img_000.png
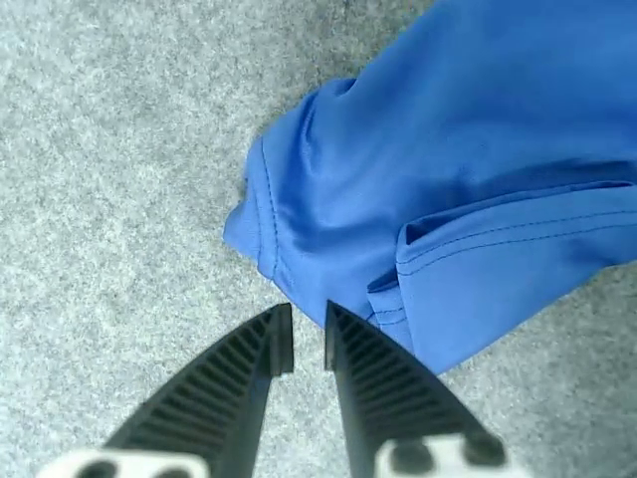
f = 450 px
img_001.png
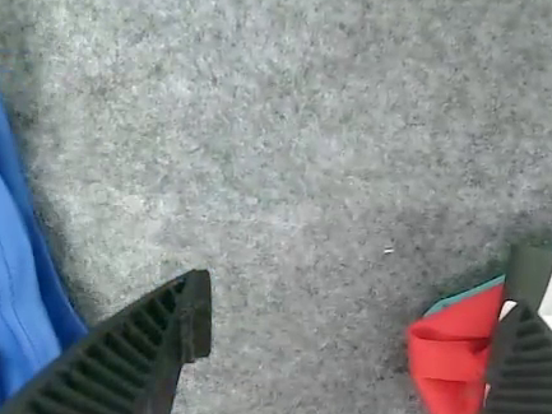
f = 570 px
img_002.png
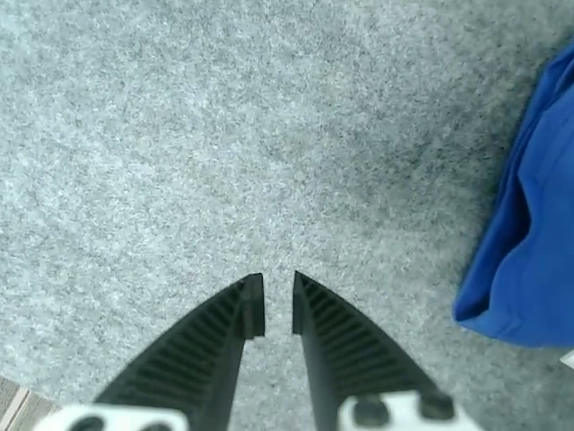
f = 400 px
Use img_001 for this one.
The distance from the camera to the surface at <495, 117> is 0.184 metres.
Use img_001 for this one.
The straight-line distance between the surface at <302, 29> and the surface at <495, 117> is 0.067 metres.
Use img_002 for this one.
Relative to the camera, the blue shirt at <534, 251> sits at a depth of 0.190 metres.
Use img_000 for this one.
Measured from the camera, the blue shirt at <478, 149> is 0.190 metres away.
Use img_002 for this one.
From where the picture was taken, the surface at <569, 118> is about 0.177 metres away.
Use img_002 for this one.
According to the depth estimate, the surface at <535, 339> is 0.199 metres from the camera.
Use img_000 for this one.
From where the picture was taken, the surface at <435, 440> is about 0.079 metres away.
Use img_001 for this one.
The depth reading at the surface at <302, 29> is 0.169 metres.
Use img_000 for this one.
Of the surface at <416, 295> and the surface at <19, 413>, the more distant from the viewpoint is the surface at <19, 413>.
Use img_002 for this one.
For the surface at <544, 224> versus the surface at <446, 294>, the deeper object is the surface at <446, 294>.
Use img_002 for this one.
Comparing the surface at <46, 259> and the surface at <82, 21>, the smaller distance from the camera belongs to the surface at <82, 21>.
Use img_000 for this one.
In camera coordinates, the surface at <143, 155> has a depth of 0.211 metres.
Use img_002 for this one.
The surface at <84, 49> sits 0.197 metres from the camera.
